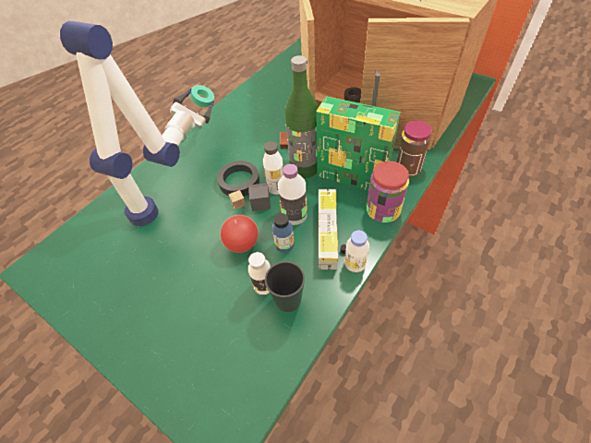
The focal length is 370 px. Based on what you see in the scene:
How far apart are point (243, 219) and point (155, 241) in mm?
230

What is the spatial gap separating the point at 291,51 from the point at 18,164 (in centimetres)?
200.4

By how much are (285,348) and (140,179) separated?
0.60 m

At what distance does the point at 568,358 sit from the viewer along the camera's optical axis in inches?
57.50

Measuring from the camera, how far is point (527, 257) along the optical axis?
5.703 ft

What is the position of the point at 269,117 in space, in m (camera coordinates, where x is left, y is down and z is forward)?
(0.079, -0.311, 1.115)

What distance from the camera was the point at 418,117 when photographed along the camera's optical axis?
914 mm

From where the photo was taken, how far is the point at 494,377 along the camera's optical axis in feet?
4.70

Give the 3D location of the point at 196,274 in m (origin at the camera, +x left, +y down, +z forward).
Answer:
(0.215, 0.115, 0.805)

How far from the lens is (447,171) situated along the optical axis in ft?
5.00

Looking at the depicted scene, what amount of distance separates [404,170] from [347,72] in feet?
1.86

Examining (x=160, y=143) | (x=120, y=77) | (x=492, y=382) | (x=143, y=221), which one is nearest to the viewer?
(x=120, y=77)

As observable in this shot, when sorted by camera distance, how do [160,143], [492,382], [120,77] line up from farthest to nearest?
[492,382] → [160,143] → [120,77]

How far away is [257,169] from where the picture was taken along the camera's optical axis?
3.126 feet

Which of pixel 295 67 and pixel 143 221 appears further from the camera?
pixel 143 221

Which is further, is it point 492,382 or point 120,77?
point 492,382

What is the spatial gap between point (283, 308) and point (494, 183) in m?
1.74

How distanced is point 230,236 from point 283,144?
0.35 m

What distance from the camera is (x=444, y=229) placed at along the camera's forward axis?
1.86 meters

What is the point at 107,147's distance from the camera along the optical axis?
73.2 cm

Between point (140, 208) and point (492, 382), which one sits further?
point (492, 382)

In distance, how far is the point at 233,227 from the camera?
78.2cm

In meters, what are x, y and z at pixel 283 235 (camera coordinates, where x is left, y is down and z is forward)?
(0.026, 0.030, 0.772)
